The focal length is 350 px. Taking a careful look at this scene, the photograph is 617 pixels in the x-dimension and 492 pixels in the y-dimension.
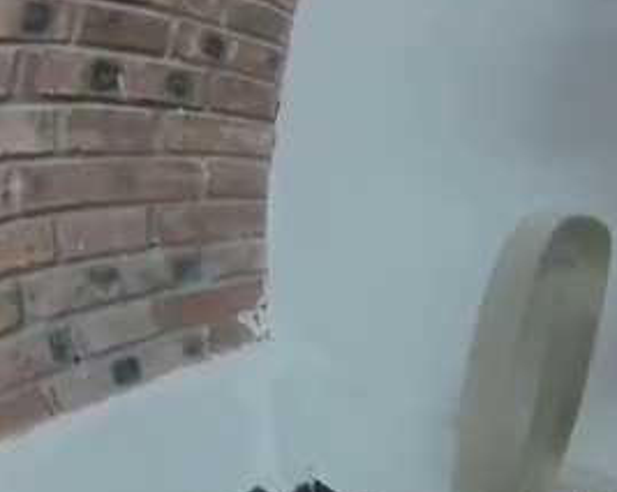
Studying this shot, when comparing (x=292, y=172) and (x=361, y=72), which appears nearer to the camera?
(x=361, y=72)

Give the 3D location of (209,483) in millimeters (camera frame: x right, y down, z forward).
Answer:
(-198, 374, 538)

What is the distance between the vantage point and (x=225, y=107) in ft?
1.77

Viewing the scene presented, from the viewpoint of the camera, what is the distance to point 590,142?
0.26 m

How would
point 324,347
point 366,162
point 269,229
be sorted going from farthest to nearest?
point 269,229
point 324,347
point 366,162

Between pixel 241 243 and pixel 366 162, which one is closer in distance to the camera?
pixel 366 162

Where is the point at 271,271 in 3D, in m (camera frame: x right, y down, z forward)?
(-0.063, 0.042, 0.632)

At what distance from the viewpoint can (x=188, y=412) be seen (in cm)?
53.9

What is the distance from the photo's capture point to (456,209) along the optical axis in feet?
1.22

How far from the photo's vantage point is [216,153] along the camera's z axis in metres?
0.55

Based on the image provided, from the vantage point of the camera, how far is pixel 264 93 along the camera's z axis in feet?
1.88

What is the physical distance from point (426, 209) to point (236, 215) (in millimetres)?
307

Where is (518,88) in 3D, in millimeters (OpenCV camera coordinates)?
(194, -175, 312)

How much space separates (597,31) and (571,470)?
0.49m

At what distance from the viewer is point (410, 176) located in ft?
1.36

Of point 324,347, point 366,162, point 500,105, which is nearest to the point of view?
point 500,105

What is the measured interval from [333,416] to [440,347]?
25.4cm

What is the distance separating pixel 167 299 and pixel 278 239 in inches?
7.50

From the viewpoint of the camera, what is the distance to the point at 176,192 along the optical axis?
523 mm

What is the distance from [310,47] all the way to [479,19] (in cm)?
26.5

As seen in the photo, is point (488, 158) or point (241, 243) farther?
point (241, 243)

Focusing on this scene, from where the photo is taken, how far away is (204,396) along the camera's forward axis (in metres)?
0.56

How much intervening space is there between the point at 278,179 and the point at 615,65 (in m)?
0.48
